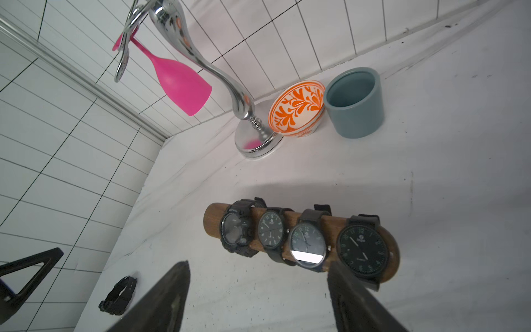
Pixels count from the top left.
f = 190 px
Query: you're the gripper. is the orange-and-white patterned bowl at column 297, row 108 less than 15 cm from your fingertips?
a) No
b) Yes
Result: a
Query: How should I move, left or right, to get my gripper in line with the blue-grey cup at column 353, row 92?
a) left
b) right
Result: b
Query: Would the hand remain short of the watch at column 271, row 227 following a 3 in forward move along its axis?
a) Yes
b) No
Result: a
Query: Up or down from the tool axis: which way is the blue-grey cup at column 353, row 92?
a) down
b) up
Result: b
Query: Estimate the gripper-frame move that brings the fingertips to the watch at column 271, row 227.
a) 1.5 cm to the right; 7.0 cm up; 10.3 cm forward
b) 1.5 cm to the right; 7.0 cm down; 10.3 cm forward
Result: b
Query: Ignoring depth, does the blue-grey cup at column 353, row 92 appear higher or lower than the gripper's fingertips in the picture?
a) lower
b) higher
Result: b
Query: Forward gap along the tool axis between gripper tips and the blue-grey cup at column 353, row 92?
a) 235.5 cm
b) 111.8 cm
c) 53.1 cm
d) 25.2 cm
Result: d
